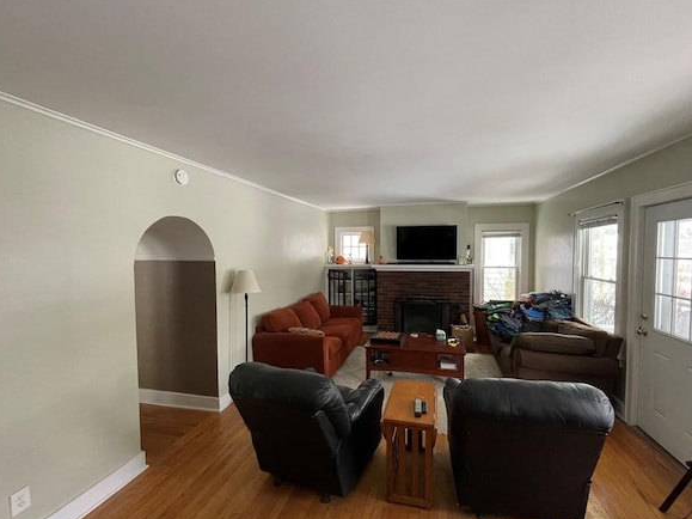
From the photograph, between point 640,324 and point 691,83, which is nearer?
point 691,83

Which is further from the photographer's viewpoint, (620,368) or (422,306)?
(422,306)

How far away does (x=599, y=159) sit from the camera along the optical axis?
2989 mm

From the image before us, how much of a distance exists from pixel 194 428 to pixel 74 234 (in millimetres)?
2025

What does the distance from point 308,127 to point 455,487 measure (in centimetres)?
252

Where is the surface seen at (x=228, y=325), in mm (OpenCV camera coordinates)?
(-1258, 720, 3572)

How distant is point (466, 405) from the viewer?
168 centimetres

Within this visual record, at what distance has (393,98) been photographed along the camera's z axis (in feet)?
5.90

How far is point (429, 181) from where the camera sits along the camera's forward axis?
158 inches

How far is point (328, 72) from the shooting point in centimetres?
154

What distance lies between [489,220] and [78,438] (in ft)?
20.7

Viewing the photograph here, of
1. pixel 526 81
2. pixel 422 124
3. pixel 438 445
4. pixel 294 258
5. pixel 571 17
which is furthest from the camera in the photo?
pixel 294 258

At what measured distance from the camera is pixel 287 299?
4.95m

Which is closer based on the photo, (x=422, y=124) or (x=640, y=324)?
(x=422, y=124)

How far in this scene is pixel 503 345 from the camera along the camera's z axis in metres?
3.94

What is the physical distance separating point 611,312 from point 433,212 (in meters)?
3.23

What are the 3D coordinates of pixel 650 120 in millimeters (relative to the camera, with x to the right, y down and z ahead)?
(1969, -897, 2048)

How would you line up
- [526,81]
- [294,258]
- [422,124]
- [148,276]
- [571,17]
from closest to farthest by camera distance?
1. [571,17]
2. [526,81]
3. [422,124]
4. [148,276]
5. [294,258]

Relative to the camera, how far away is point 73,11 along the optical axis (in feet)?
3.82

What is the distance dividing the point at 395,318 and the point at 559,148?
4006 mm

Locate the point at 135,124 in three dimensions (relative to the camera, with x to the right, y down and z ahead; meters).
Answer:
(-1.36, -0.87, 2.19)

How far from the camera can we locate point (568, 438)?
1611mm

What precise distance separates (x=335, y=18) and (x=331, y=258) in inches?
223
